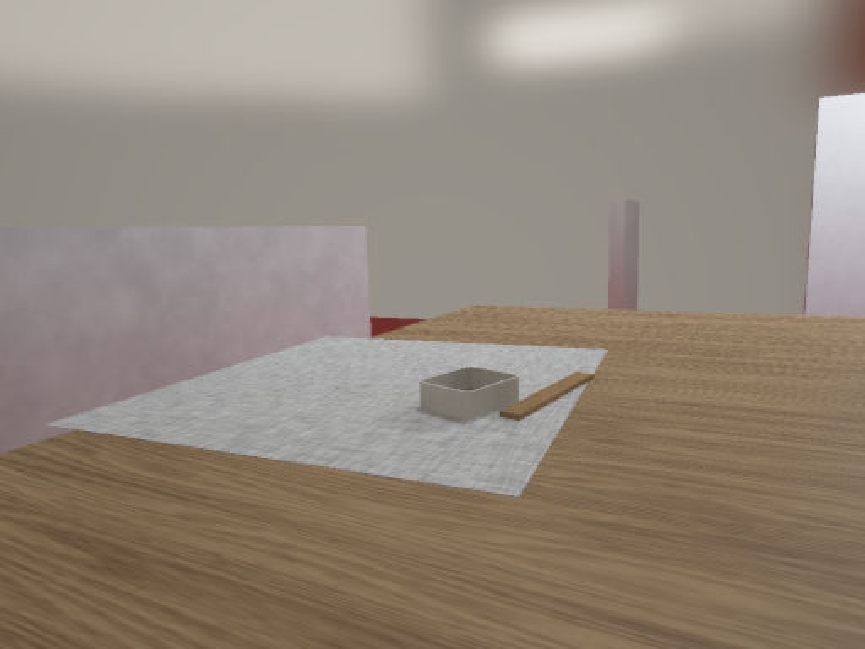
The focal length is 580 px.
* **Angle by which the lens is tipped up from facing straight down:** 81°
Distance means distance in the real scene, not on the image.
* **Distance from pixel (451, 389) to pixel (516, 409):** 5 centimetres
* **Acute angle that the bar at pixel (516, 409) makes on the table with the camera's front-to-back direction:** 37°
